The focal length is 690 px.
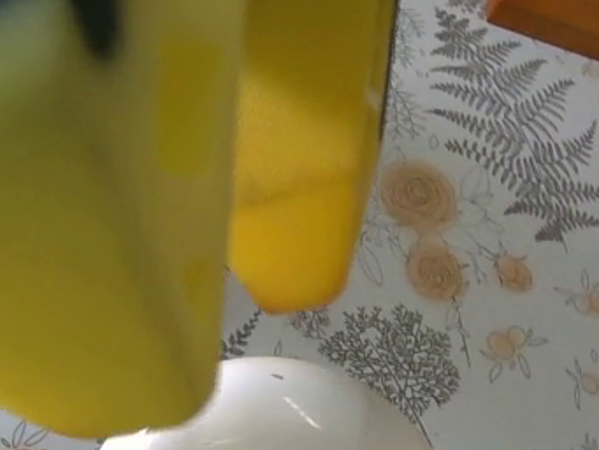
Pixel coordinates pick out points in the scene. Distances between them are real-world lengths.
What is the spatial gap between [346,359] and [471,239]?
9.2 centimetres

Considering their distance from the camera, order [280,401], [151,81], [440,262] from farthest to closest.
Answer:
1. [440,262]
2. [280,401]
3. [151,81]

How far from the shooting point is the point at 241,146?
4.53 inches

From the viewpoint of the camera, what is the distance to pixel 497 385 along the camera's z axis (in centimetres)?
29.4

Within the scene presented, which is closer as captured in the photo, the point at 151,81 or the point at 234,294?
the point at 151,81

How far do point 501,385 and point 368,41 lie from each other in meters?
0.225

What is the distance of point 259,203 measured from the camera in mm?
116

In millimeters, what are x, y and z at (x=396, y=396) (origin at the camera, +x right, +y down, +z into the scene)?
(39, 70, 280)

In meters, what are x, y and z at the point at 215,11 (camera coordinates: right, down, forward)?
(-0.006, -0.016, 0.050)

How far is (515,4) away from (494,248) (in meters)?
0.163

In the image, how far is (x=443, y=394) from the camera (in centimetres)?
28.6

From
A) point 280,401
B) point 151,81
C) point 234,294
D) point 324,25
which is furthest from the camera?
point 234,294

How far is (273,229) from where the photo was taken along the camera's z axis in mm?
116

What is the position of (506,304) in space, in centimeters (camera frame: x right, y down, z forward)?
(9.4, 3.6, 31.7)

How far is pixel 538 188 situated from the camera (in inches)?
14.11

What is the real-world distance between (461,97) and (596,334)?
0.463ft

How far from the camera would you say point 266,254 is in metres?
0.116

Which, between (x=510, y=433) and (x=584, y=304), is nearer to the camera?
(x=510, y=433)

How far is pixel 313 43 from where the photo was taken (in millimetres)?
107

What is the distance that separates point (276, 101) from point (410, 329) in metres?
0.204

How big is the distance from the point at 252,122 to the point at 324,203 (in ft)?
0.059

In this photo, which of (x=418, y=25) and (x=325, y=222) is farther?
(x=418, y=25)

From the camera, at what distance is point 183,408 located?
0.190ft
